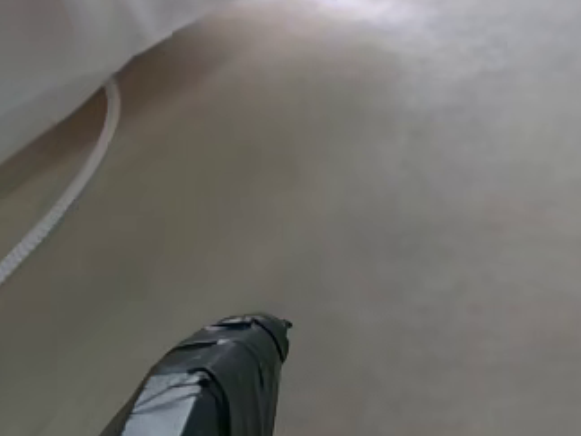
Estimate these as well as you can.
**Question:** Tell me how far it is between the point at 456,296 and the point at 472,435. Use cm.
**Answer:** 3.9

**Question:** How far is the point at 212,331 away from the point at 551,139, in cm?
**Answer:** 14.6

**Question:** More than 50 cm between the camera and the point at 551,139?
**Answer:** no

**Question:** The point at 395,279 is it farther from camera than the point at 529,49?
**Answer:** no

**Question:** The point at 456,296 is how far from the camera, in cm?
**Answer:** 16.6

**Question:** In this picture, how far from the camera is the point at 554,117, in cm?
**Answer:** 20.7

